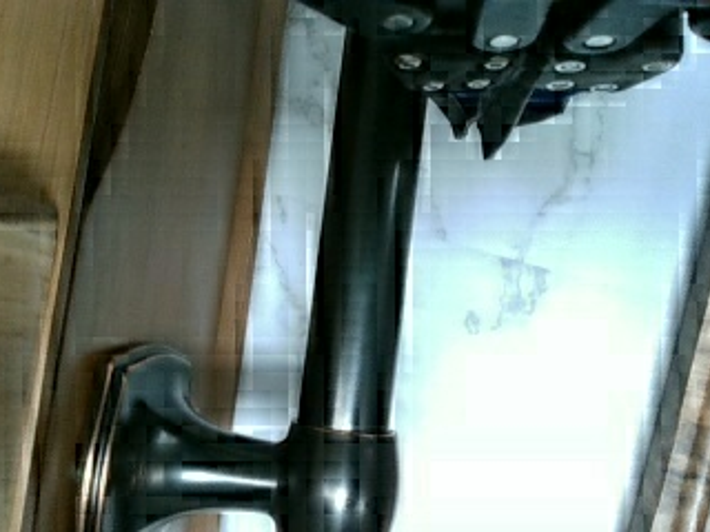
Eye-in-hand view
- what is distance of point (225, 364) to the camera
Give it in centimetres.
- 20.9 centimetres.
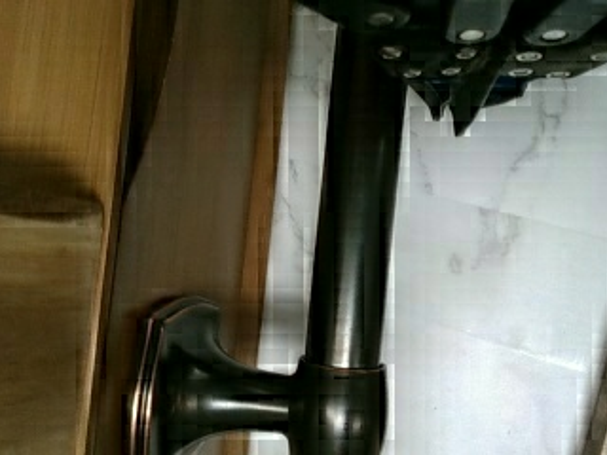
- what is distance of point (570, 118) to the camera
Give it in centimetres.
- 21.3 centimetres.
